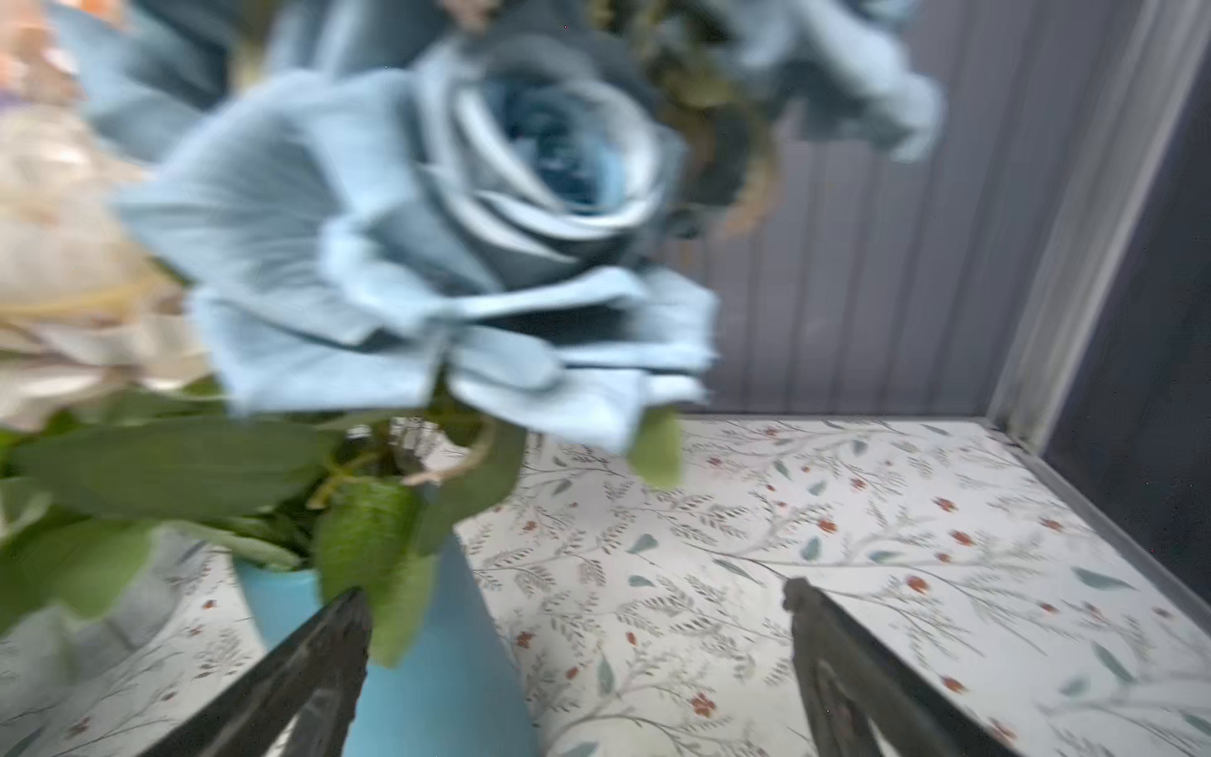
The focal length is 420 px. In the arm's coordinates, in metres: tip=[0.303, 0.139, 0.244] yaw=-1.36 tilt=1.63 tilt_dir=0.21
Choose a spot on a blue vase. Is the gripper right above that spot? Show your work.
Blue vase: pixel (443, 705)
Where the gripper would land: (579, 610)
Offset right in the image ≈ -0.068 m
Offset up in the image ≈ 0.045 m, after correcting for the viewing angle (in raw pixels, the point is below the landing spot)
Image right, in the arm's axes = (cos(yaw), sin(yaw)) = (cos(-1.36), sin(-1.36)) = (0.209, -0.978)
Image up, in the arm's axes = (-sin(yaw), cos(yaw)) = (0.978, 0.209)
Move = offset right × image right + offset up × image up = -0.068 × (0.209, -0.978) + 0.045 × (0.978, 0.209) = (0.030, 0.076) m
Goal = tip + move = (0.303, 0.139) + (0.030, 0.076) = (0.333, 0.215) m
Length of the move = √(0.030² + 0.076²) = 0.082 m
Lined up (within 0.02 m)? 0.082 ≥ 0.02, so no
